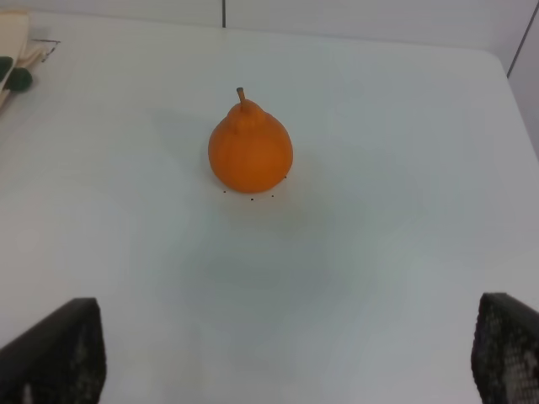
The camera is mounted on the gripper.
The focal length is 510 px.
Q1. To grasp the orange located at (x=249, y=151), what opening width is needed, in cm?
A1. I'd put it at 7.5 centimetres.

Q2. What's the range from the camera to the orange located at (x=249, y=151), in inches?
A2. That's 16.5 inches.

